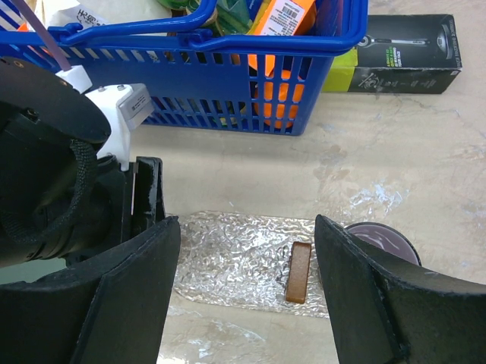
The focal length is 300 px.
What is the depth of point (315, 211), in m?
0.396
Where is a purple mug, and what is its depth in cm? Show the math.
Pixel: (383, 239)
Endpoints: (355, 224), (417, 252)
Apparent size = √((417 - 355)² + (252 - 224)²) = 68 px
Physical size ≈ 6.2 cm
Depth = focal length × physical size / apparent size = 300 × 6.2 / 68 = 27.4 cm
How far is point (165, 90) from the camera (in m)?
0.346
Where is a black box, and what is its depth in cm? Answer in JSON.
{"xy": [395, 55], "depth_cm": 40.2}
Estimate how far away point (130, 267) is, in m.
0.087
